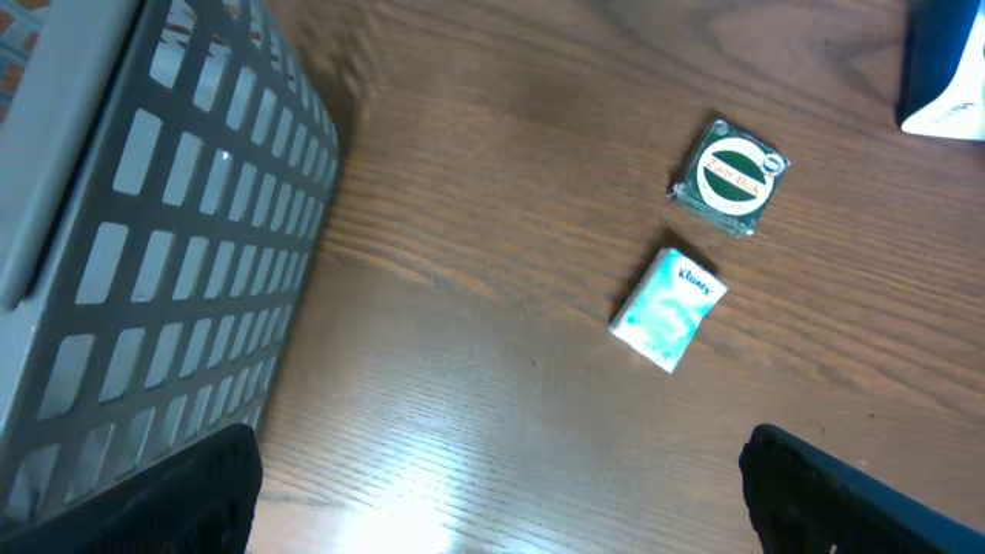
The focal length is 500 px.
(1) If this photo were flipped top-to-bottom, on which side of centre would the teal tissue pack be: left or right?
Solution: Right
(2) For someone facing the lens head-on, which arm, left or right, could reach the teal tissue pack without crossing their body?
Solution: Left
